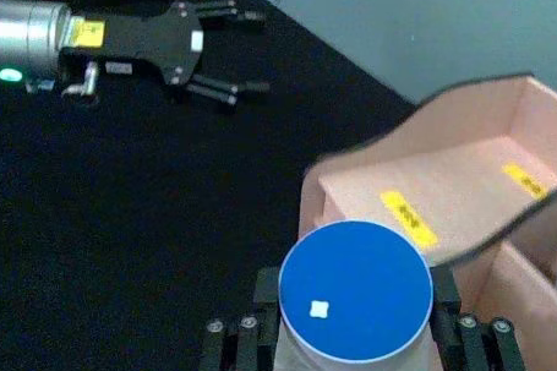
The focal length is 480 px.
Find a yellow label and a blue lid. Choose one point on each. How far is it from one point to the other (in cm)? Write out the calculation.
Yellow label: at (415, 228), depth ≈ 29.6 cm
Blue lid: at (355, 287), depth ≈ 14.5 cm
Gap in the image plane ≈ 4.6 cm
Depth gap = 29.6 - 14.5 = 15.1 cm
Distance = sqrt(gap in the image plane^2 + depth gap^2) = sqrt(4.6^2 + 15.1^2) = 15.8 cm
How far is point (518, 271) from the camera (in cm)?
25.2
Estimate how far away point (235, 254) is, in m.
0.377
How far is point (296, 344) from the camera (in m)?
0.141
